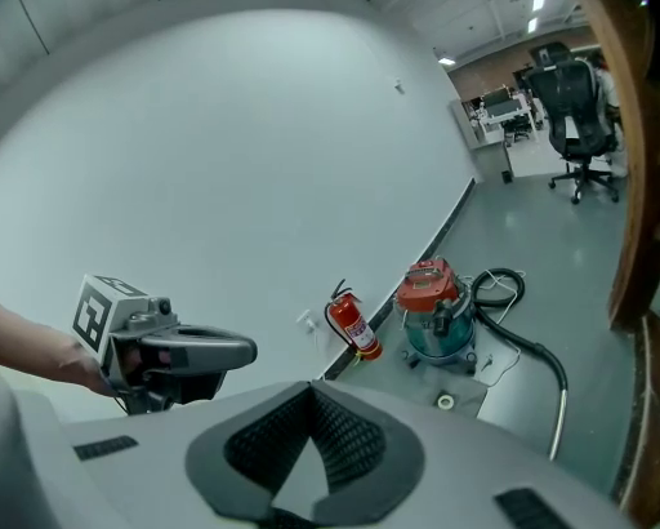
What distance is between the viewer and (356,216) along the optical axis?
1074 mm

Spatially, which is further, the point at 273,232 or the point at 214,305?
the point at 273,232

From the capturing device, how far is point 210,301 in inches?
26.90

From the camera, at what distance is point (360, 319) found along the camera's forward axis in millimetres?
933

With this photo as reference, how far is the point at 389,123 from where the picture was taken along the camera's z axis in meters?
1.24

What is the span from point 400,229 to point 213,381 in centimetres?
132.8

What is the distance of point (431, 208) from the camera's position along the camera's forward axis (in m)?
1.51

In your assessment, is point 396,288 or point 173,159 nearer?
point 173,159

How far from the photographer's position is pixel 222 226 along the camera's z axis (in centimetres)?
70.6

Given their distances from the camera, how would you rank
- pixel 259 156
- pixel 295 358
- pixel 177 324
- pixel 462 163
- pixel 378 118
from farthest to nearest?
pixel 462 163 > pixel 378 118 > pixel 295 358 > pixel 259 156 > pixel 177 324

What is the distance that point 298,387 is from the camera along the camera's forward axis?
0.09 metres

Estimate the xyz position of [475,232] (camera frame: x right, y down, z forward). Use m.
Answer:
(1.202, -0.282, 1.438)

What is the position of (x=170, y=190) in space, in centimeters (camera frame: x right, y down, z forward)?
(-60.0, -30.4, 58.6)

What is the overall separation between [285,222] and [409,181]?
1009mm

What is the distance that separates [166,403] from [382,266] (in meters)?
1.19

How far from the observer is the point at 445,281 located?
2.093ft

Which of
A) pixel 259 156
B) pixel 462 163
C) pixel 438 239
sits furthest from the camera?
pixel 462 163

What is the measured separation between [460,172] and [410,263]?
4.807 ft

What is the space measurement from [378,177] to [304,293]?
842 millimetres

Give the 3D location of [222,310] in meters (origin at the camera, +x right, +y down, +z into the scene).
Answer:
(-0.444, 0.184, 0.708)

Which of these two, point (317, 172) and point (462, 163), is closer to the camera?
point (317, 172)

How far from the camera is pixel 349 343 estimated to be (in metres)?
1.00

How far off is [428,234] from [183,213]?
1.60 m
